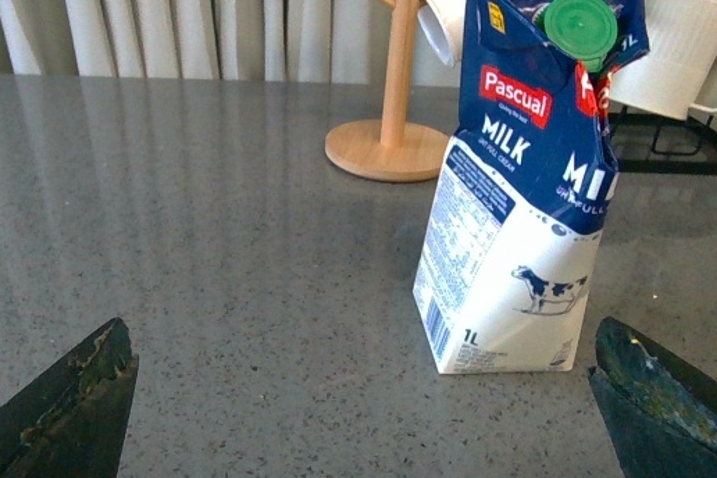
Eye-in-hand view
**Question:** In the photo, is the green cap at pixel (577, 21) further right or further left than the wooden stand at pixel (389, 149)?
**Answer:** Right.

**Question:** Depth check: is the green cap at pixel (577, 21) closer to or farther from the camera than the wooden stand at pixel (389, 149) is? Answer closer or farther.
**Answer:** Closer.

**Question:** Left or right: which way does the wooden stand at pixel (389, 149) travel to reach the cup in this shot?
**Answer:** Right.

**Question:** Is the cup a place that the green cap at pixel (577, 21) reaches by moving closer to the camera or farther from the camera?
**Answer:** Farther.

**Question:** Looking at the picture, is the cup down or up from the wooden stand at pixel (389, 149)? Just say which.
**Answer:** Up.

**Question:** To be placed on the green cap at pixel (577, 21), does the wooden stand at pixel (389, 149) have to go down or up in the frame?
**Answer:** Up.

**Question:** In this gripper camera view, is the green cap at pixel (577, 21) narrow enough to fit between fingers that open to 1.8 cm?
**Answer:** No.

